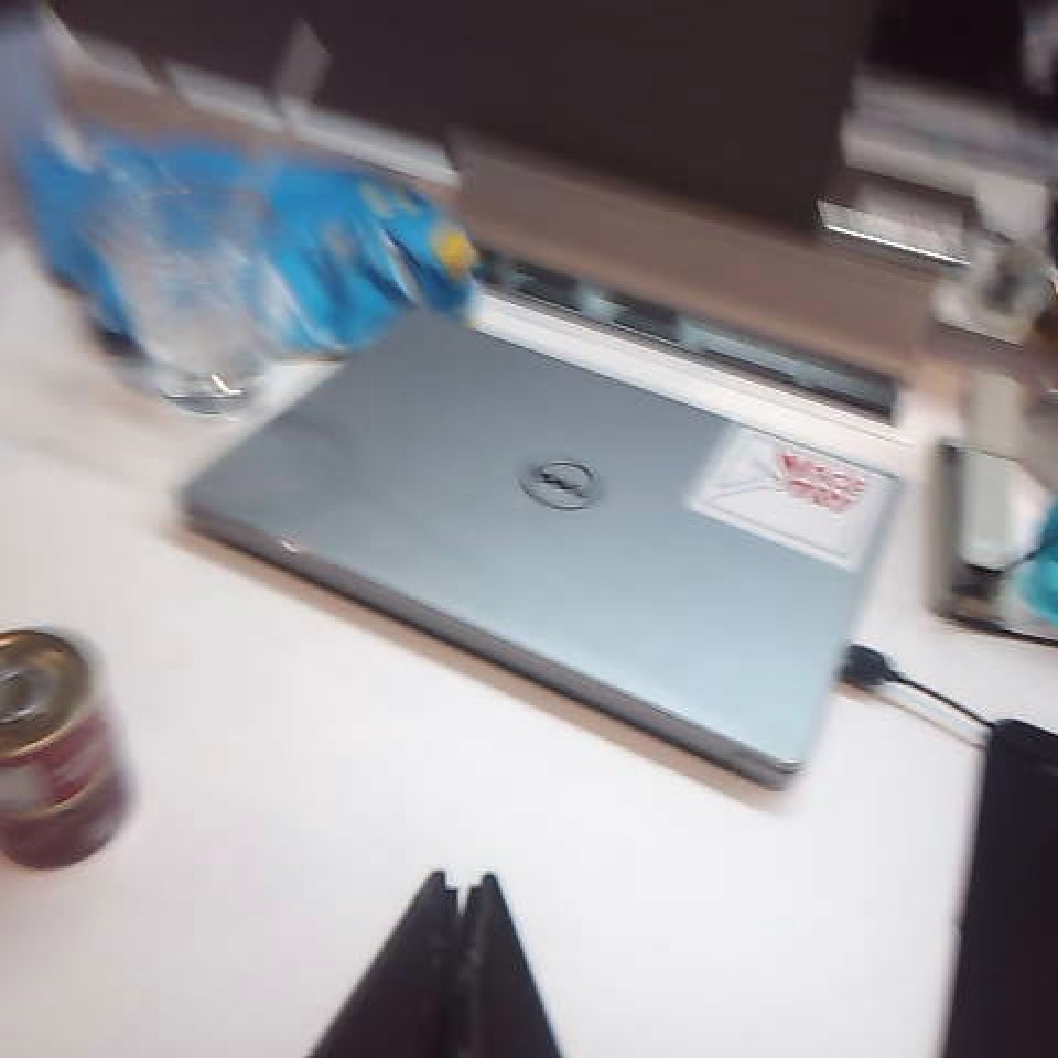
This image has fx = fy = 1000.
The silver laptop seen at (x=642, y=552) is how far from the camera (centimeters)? Approx. 49 cm.
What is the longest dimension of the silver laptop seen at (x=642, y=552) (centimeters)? Approx. 31 cm.
